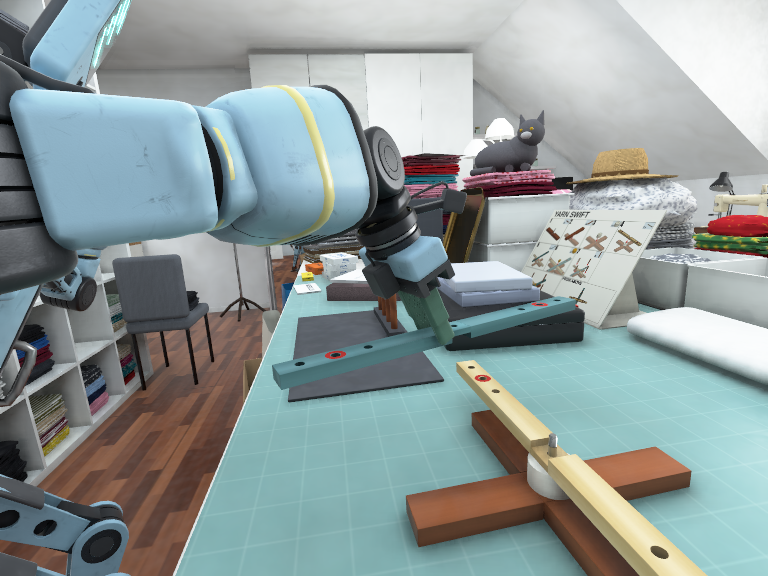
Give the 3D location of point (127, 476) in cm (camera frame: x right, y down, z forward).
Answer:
(-110.7, 81.4, 166.7)

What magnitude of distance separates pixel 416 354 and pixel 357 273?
0.715 meters

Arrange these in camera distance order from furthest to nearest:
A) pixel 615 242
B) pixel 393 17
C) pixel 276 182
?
pixel 393 17
pixel 615 242
pixel 276 182

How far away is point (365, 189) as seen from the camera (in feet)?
0.964

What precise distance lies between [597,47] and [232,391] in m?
3.523

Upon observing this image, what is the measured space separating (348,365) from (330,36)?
3.690 m

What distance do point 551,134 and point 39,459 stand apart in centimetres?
494.9

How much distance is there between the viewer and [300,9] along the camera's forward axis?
2.838m

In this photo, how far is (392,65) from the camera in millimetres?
3571

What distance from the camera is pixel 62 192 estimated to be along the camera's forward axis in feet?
0.527

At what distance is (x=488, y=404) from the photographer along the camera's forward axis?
1.652 feet

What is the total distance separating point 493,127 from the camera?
120.51 inches

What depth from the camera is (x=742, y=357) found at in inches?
24.54

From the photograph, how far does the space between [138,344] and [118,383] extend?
1.225 ft

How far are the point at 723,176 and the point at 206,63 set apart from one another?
4.543 meters

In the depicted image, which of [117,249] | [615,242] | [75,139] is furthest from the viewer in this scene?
[117,249]

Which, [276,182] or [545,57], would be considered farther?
[545,57]

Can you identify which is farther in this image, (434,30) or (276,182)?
(434,30)

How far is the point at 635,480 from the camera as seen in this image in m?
0.397

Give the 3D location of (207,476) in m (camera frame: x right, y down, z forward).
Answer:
(-0.749, 0.800, 1.639)

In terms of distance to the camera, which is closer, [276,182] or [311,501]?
[276,182]

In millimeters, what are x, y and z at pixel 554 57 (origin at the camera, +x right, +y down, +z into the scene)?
(1421, -1920, 3218)

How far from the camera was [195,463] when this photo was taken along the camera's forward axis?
1.729 metres
